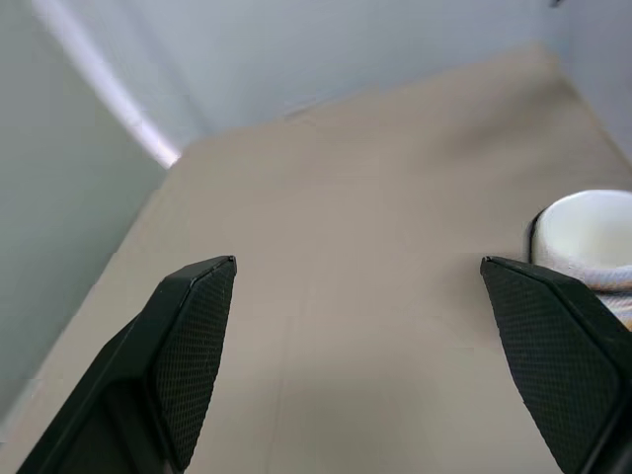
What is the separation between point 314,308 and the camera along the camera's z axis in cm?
45.8

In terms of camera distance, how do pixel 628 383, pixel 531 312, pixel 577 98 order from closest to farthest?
1. pixel 628 383
2. pixel 531 312
3. pixel 577 98

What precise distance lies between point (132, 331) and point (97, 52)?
1.123 meters

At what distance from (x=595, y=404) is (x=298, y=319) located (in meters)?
0.405

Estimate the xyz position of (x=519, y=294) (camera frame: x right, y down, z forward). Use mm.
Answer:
(45, 13, 86)

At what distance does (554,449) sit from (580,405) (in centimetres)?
1.3

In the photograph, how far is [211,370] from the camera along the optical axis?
0.084 m

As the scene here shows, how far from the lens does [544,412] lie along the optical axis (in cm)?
7.6

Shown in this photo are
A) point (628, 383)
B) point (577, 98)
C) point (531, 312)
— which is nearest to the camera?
point (628, 383)

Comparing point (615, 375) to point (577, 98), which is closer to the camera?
point (615, 375)

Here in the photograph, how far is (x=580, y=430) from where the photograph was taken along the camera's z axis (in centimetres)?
6.6

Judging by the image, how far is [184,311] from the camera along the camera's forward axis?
0.069 meters

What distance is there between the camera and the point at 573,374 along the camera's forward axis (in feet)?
0.221

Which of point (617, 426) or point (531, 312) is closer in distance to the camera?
point (617, 426)

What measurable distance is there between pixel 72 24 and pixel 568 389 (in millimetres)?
1168

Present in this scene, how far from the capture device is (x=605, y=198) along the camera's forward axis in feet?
0.856

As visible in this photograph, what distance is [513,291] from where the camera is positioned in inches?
3.50

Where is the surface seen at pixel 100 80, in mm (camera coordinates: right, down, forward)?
(-548, -396, 972)

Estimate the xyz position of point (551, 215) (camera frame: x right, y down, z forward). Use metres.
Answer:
(0.166, -0.015, 0.273)

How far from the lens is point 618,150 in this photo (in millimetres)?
453

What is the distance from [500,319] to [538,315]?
1.9 centimetres

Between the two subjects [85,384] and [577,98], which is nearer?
[85,384]
